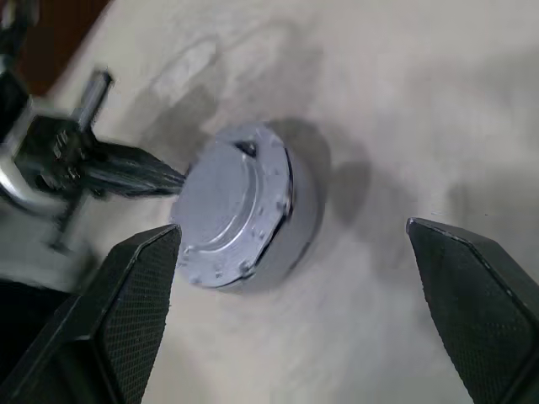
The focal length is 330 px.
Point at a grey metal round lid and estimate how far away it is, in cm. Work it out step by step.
Position in the image: (232, 202)
Endpoints: (189, 281), (271, 131)
Span in the image = sqrt((271 - 189)^2 + (281 - 131)^2) = 171 px
Physical span: about 8.5 cm
Depth = focal length * physical span / span in the image = 330 * 8.5 / 171 = 16.4 cm
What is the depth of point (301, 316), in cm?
16.7
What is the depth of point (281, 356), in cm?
16.9
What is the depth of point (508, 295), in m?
0.061
